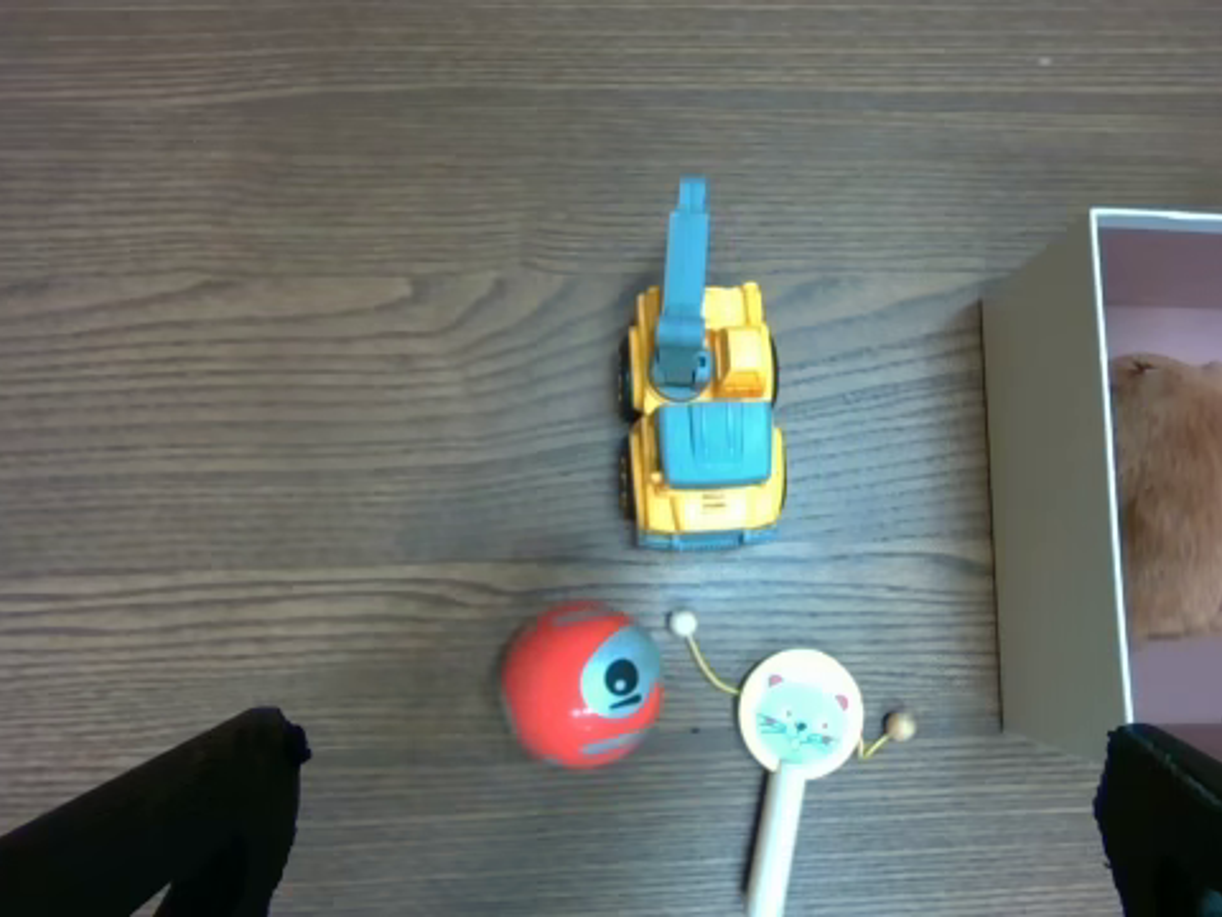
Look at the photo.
Input: How wide is the red ball, for grasping purposes?
Output: Somewhere near 2.1 in.
